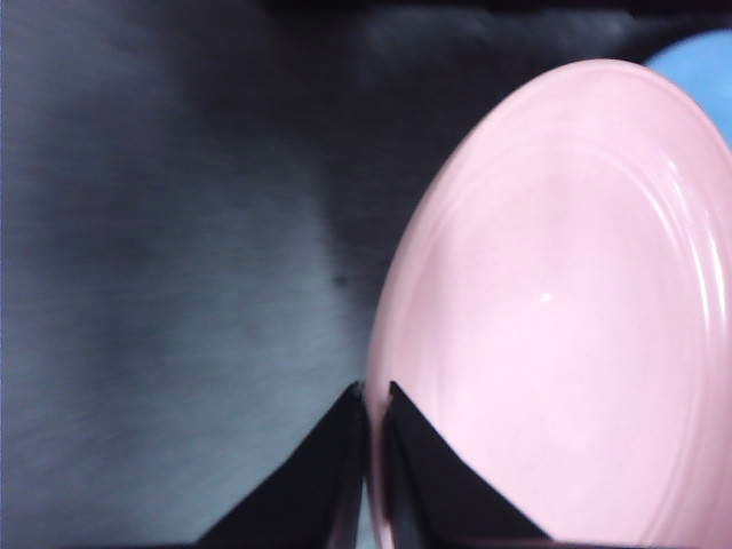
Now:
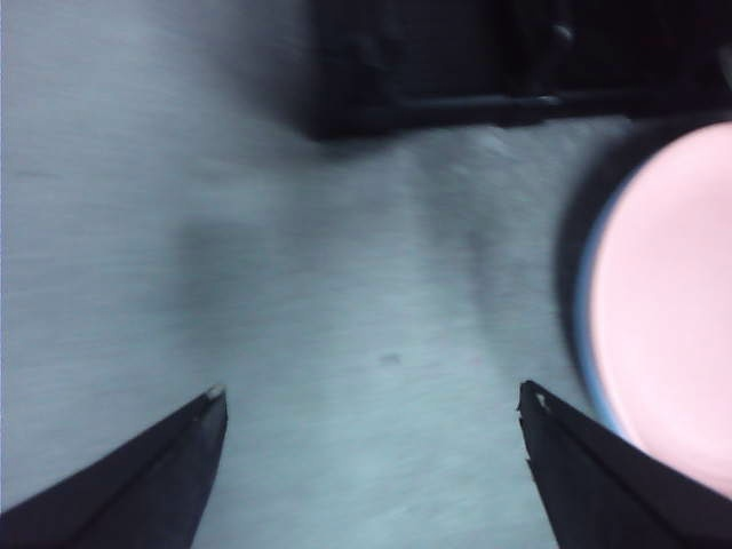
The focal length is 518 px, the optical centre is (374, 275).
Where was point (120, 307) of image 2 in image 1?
out of view
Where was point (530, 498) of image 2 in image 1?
hidden
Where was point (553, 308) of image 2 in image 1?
hidden
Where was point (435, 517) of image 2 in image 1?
hidden
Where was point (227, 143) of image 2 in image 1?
out of view
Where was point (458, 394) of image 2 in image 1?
hidden
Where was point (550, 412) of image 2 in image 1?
on the gripper
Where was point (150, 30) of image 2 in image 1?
out of view
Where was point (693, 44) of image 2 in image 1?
out of view
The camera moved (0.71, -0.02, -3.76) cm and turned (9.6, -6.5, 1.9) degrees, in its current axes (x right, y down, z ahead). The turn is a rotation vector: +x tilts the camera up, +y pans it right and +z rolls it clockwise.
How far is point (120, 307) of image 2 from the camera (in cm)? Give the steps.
Same point in image 1: out of view, so can't triangulate
Estimated depth ≈ 24.3 cm
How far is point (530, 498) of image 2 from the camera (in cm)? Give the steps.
Same point in image 1: hidden, so can't triangulate
Estimated depth ≈ 26.4 cm
